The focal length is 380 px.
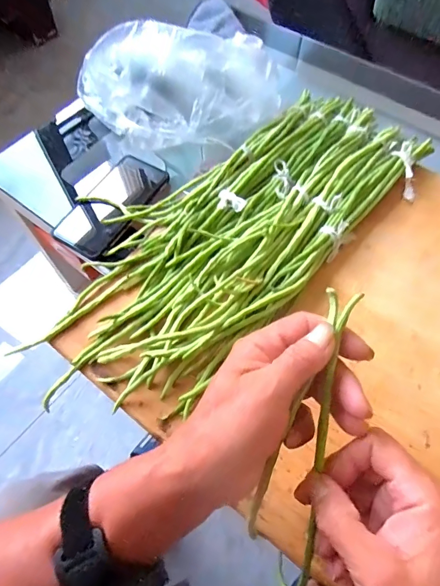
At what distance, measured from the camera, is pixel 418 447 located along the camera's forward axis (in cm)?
36.6

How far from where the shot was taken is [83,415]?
2.760 feet

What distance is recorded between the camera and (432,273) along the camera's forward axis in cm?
45.7

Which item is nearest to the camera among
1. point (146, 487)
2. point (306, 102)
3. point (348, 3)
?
point (146, 487)

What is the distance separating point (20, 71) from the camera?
52.76 inches

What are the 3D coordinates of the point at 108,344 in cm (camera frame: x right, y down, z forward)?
(-12.1, 5.6, 40.9)

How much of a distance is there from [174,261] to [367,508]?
307 millimetres

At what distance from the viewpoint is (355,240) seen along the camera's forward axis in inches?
18.41

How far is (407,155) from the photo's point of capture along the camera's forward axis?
1.665ft

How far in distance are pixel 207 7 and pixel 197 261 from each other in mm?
576

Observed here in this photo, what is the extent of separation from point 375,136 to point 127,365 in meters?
0.448

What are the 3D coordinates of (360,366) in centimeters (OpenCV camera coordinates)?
(15.0, 7.9, 40.5)

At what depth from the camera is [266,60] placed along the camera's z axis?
54.0cm

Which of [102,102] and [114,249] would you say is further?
[102,102]

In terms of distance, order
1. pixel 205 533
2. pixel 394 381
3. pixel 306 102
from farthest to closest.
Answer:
pixel 205 533 → pixel 306 102 → pixel 394 381

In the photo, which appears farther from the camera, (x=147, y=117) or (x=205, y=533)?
(x=205, y=533)

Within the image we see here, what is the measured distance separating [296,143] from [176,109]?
0.614ft

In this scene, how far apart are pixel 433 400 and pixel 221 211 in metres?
0.312

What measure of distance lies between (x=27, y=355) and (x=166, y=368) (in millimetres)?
608

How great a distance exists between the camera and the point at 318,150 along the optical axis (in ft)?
1.690

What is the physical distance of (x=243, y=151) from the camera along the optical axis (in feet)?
1.674

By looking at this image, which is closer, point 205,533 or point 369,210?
point 369,210

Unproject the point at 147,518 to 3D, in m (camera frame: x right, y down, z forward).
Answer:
(-0.042, 0.133, 0.222)
